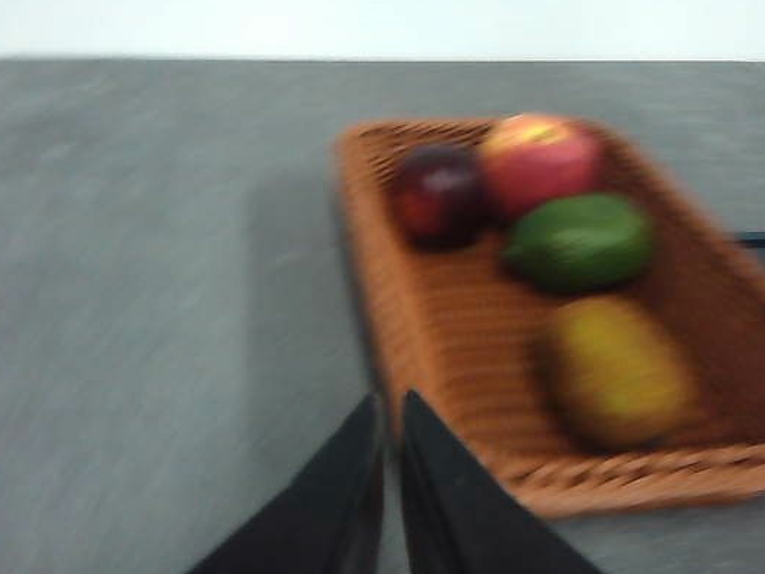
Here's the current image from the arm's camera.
Before I do anything, I need to know how wide the green fruit at 579,242 is.
approximately 54 mm

How long is the green fruit at 579,242 at its longest point?
approximately 82 mm

The wicker basket at 451,323 to the green fruit at 579,242, how far?
approximately 81 mm

